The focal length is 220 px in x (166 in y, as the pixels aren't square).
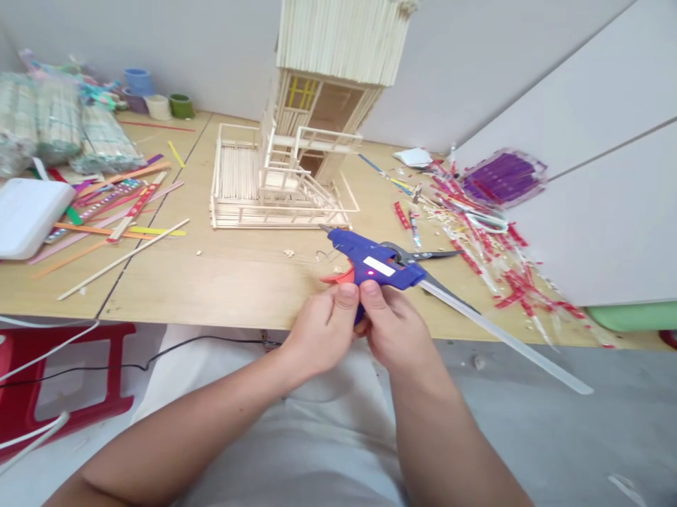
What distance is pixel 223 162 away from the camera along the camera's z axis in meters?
0.381

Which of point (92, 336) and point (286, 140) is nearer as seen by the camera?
point (286, 140)

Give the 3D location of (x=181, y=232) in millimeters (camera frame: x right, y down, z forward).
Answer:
(-224, -40, 275)

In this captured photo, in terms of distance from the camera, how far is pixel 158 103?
1.208 feet

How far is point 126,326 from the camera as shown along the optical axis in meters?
0.621

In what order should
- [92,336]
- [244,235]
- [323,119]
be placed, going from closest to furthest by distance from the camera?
[244,235] < [323,119] < [92,336]

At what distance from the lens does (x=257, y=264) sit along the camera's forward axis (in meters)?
0.300

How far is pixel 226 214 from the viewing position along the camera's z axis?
0.321 meters

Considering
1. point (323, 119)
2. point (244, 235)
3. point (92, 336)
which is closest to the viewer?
point (244, 235)

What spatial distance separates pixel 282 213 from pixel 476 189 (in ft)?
1.661

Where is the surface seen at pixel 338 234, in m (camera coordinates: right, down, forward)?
(-0.001, -0.026, 0.240)

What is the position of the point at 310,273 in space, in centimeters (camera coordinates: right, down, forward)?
(-4.2, 3.9, 32.6)

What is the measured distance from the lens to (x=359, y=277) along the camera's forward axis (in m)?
0.224

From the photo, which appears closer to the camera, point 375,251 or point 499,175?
point 375,251

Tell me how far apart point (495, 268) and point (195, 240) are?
53.0 cm

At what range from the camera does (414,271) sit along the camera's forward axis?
0.207 meters

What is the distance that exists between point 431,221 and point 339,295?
392 mm

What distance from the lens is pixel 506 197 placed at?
1.937ft

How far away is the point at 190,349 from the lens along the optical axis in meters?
0.299

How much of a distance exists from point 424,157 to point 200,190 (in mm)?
608

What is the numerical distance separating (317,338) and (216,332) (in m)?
0.248

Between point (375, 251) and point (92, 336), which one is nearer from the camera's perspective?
point (375, 251)

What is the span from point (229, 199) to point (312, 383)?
0.435 m
